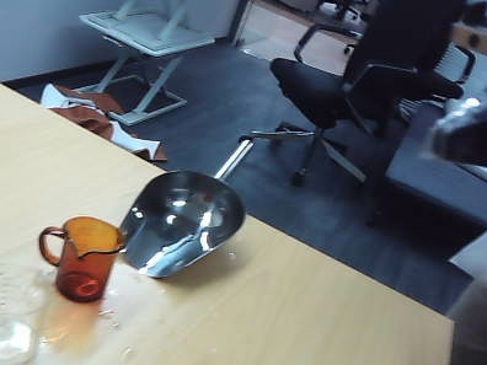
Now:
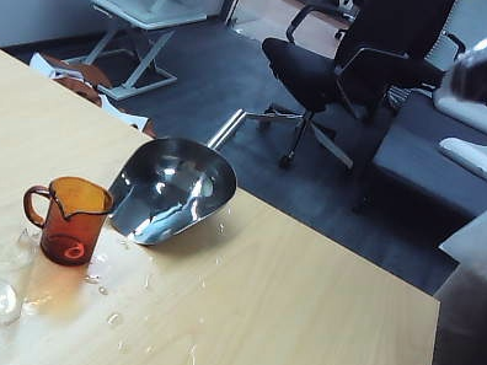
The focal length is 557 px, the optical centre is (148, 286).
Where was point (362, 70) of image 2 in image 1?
[370, 85]
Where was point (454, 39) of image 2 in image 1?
[464, 51]
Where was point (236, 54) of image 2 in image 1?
[245, 74]
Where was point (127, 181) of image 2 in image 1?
[138, 214]
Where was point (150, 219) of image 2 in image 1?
[162, 251]
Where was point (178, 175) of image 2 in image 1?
[188, 206]
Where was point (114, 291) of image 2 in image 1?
[128, 326]
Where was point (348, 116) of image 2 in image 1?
[359, 131]
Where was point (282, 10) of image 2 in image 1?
[290, 29]
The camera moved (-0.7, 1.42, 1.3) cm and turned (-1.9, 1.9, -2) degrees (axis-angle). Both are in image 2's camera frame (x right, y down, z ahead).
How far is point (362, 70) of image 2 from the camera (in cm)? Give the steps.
In image 1: (370, 85)
Lens distortion: small
Without the rotation = (370, 85) rotated by (1.9, -1.9, 2) degrees = (359, 74)
Parallax in y = 74 - 70 = 4 px, too small to triangulate
Estimated depth ≈ 263.3 cm
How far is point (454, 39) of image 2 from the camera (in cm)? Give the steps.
In image 1: (464, 51)
Lens distortion: small
Without the rotation = (464, 51) rotated by (1.9, -1.9, 2) degrees = (453, 44)
Parallax in y = 44 - 39 = 5 px, too small to triangulate
Estimated depth ≈ 346.5 cm
